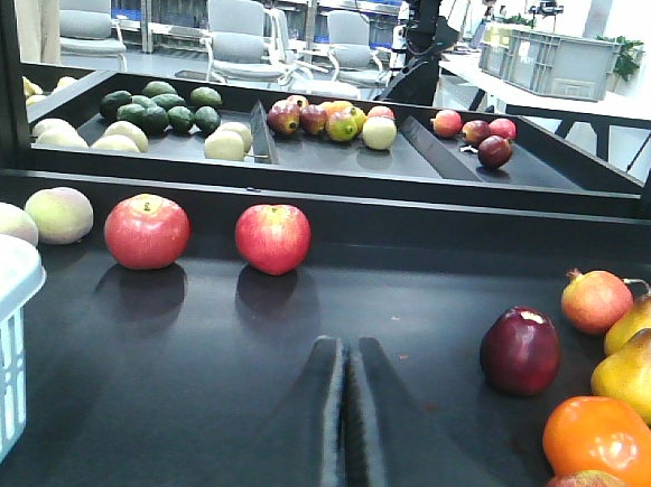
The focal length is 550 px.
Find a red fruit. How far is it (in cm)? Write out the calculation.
Pixel: (596, 297)
Edge pixels: (569, 318), (615, 275)
Size in the image = √((615 - 569)² + (318 - 275)²) = 63 px
Real size ≈ 7.5 cm
Distance from the camera = focal length · real size / size in the image = 550 · 7.5 / 63 = 65.5 cm
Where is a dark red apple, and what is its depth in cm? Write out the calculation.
Pixel: (521, 344)
Edge pixels: (519, 307), (519, 394)
Size in the image = 394 - 307 = 87 px
Real size ≈ 8.5 cm
Distance from the camera = focal length · real size / size in the image = 550 · 8.5 / 87 = 53.7 cm
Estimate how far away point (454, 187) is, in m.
0.96
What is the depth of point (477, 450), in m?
0.49
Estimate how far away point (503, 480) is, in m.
0.46
